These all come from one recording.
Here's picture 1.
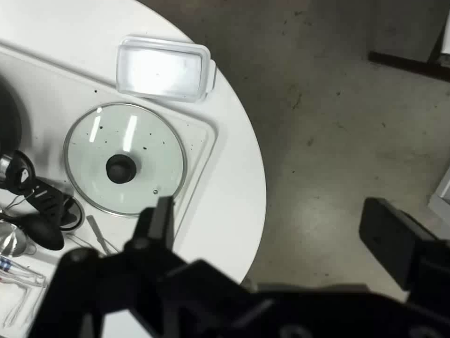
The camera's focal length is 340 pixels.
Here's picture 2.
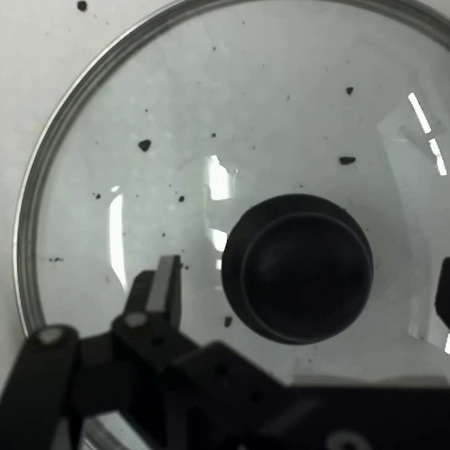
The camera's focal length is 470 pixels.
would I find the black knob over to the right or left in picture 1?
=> left
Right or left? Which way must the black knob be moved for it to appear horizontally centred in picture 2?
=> left
